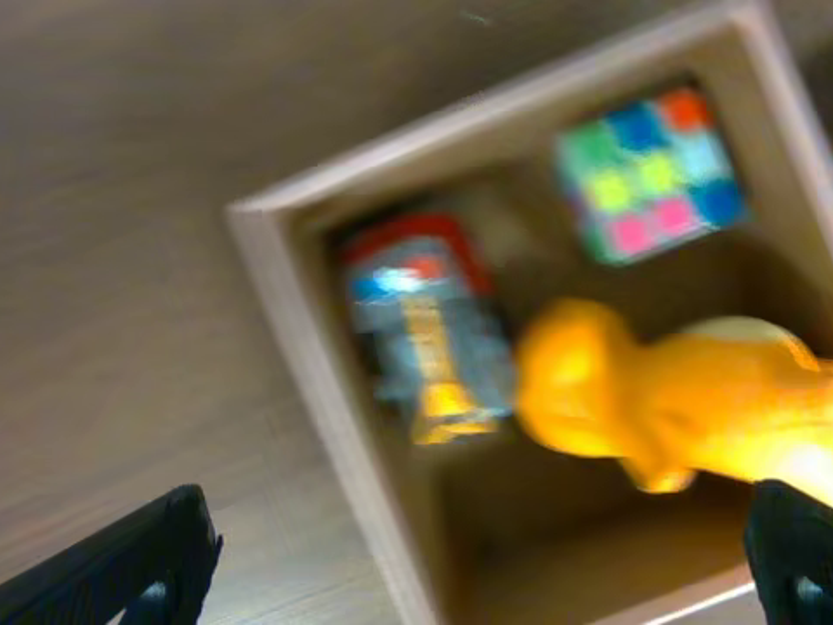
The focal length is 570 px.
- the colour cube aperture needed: 6.3 cm
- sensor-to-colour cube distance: 22.8 cm
